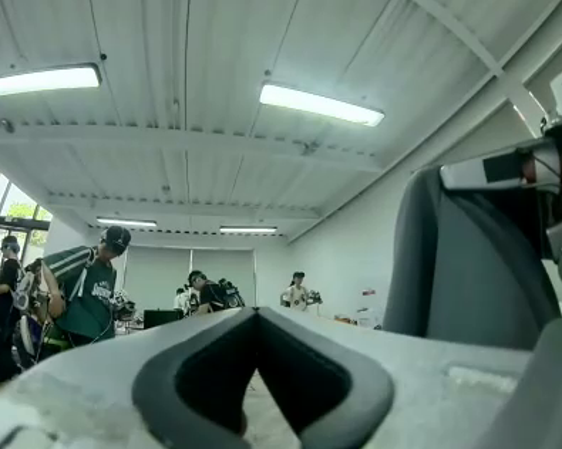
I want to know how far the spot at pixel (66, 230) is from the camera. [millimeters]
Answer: 3222 mm.
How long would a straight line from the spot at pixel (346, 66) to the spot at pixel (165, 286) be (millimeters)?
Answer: 5071 mm.
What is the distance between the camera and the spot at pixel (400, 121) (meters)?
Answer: 2.217 m.
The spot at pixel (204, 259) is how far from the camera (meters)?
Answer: 4.666 m.
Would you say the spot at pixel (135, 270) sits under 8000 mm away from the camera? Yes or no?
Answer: Yes.
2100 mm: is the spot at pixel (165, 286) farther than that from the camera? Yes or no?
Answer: Yes.
